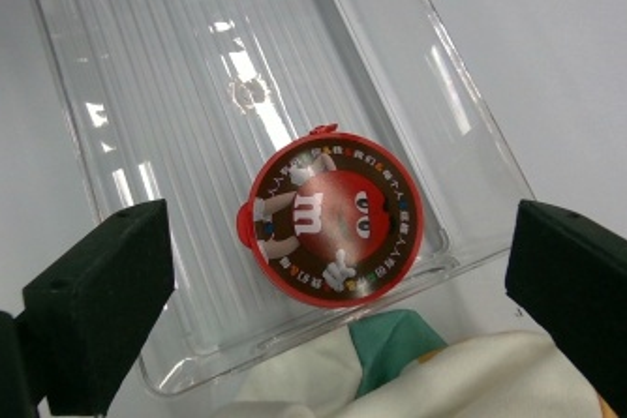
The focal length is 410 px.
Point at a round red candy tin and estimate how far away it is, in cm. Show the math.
Location: (329, 216)
Edge pixels: (255, 180), (414, 260)
Span in the image = sqrt((414 - 255)^2 + (260 - 180)^2) = 178 px
Real span: about 6.3 cm
Depth = focal length * real span / span in the image = 410 * 6.3 / 178 = 14.5 cm
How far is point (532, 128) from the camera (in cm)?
25.1
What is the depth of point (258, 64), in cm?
24.2
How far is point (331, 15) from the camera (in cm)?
25.5
